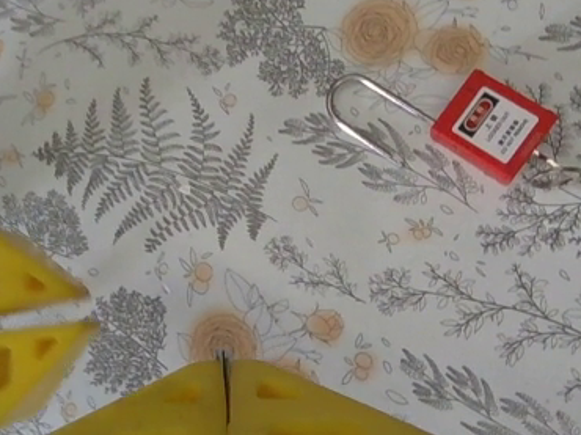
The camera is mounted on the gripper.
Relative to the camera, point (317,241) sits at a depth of 13 inches.
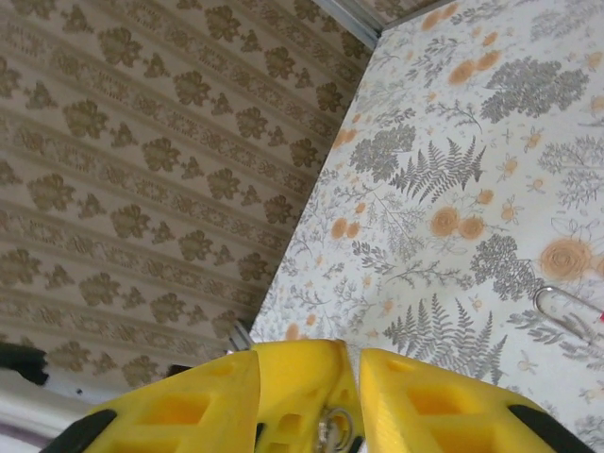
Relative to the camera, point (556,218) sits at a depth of 14 inches.
